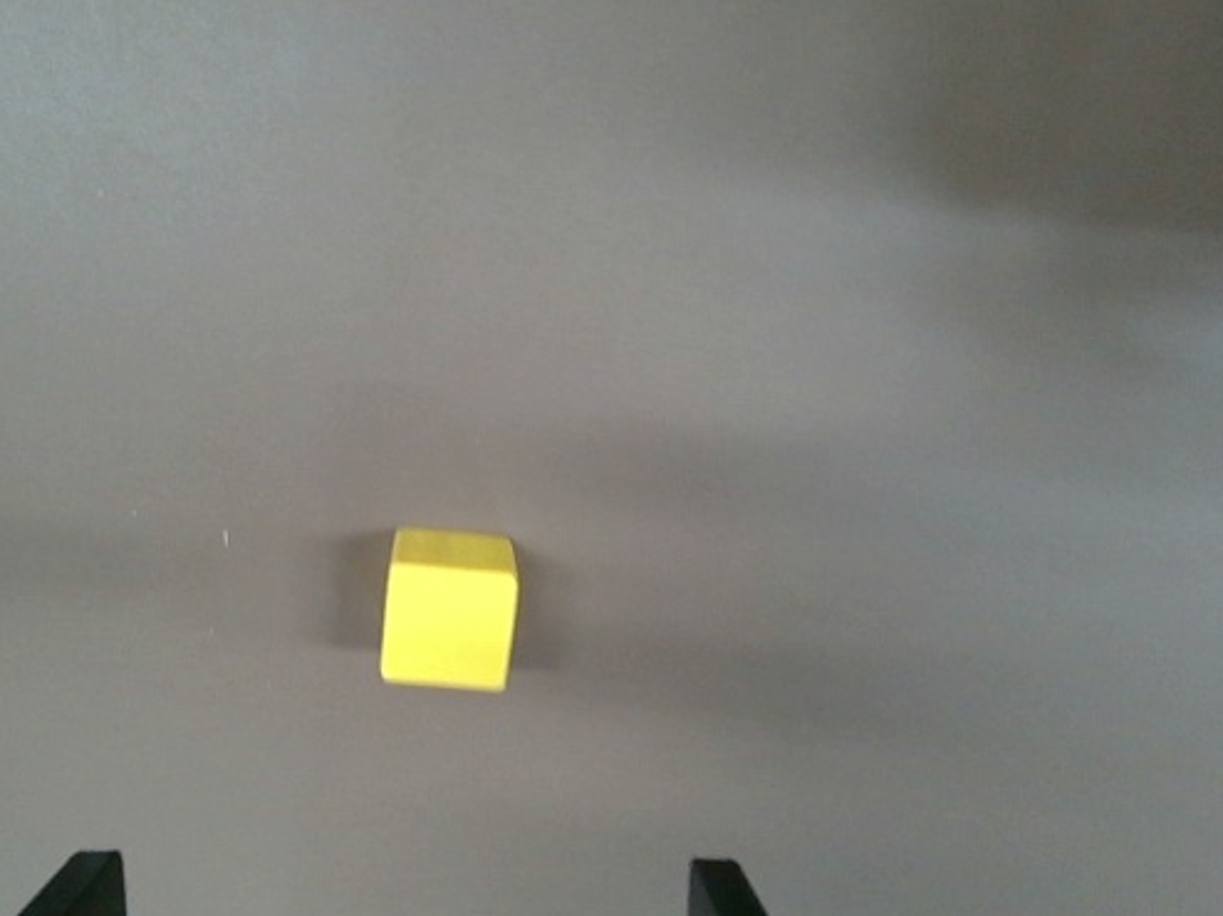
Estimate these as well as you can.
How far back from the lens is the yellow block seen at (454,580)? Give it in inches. 14.6 inches
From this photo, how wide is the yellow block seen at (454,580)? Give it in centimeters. 4.9 centimeters
